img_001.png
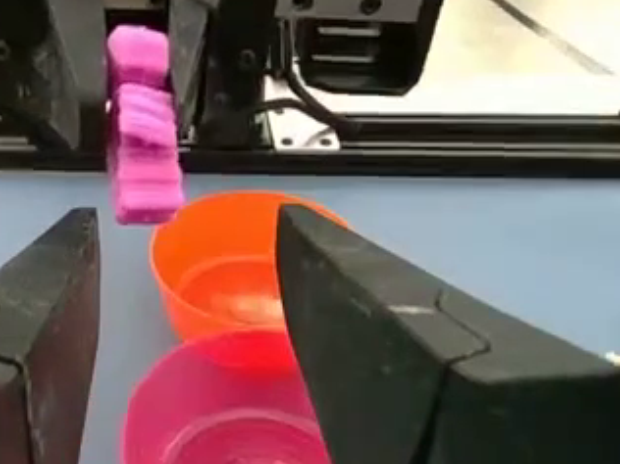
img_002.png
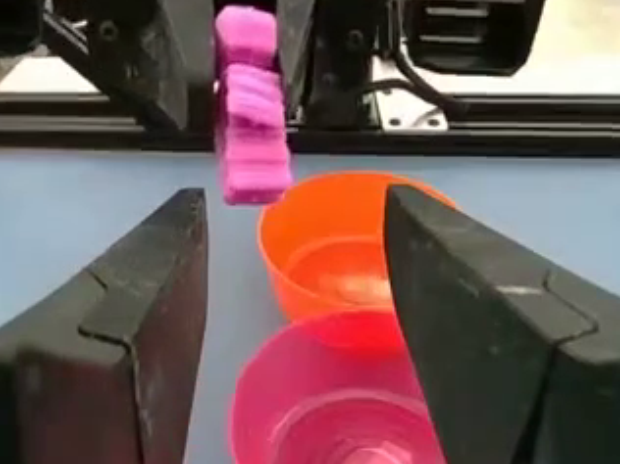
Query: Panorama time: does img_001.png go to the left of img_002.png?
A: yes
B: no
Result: B: no
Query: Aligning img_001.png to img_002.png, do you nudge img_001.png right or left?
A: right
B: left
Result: A: right
